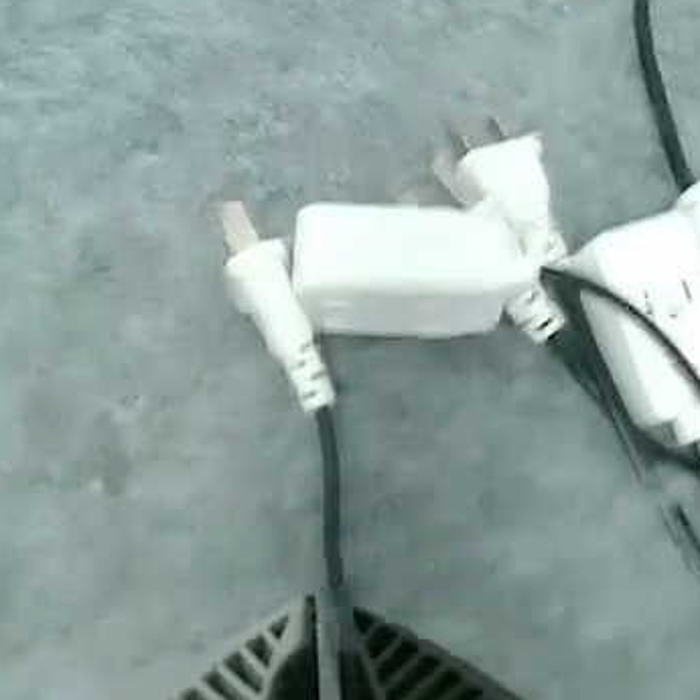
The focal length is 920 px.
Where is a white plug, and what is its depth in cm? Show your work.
Position in the image: (258, 276)
Endpoints: (235, 202), (305, 410)
Size in pixels = √((305 − 235)² + (410 − 202)²) = 219 px
Actual size ≈ 4.2 cm
Distance from the camera = focal length × actual size ÷ size in pixels = 920 × 4.2 ÷ 219 = 17.6 cm
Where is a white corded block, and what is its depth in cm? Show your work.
Position in the image: (433, 272)
Endpoints: (292, 267), (536, 276)
Size in pixels = √((536 − 292)² + (276 − 267)²) = 244 px
Actual size ≈ 4.8 cm
Distance from the camera = focal length × actual size ÷ size in pixels = 920 × 4.8 ÷ 244 = 18.1 cm
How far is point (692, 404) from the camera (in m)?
0.192
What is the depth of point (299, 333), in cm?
17.7
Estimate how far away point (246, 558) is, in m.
0.180
